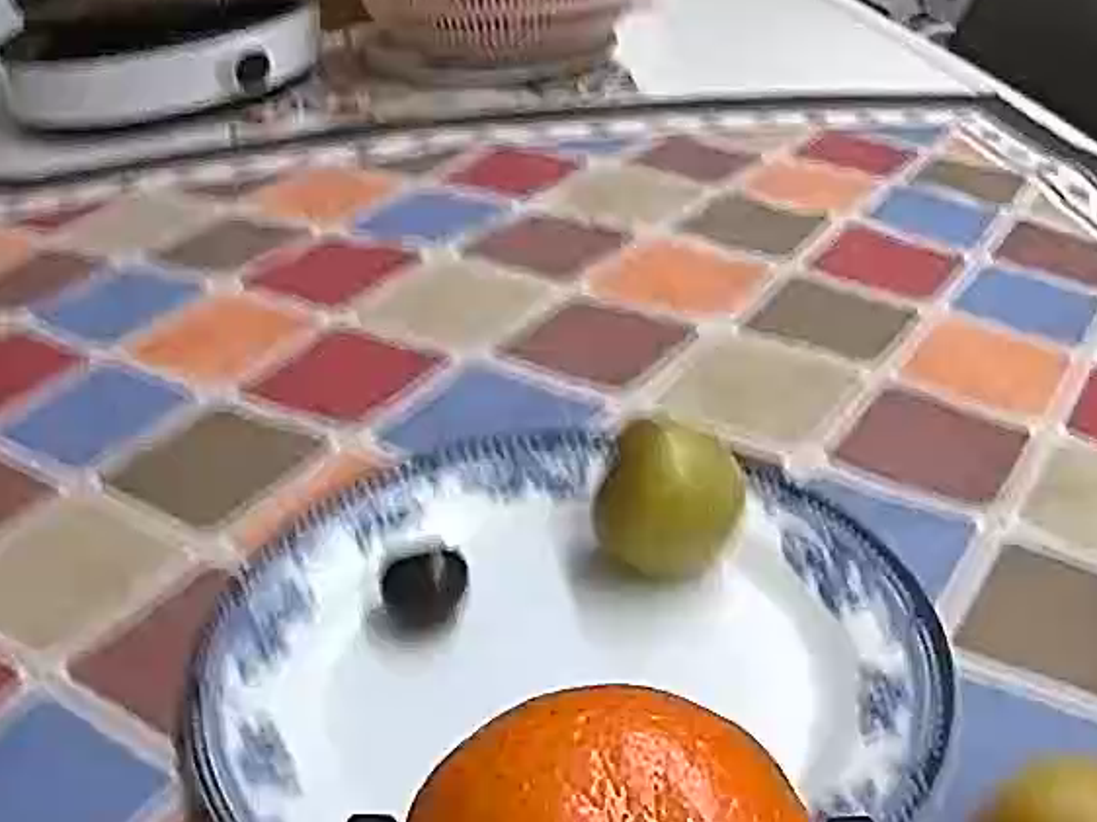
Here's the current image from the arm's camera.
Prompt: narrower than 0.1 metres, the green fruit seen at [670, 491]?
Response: yes

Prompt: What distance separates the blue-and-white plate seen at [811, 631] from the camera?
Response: It's roughly 36.3 centimetres from the lens.

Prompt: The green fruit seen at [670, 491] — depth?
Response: The green fruit seen at [670, 491] sits about 36.1 centimetres away.

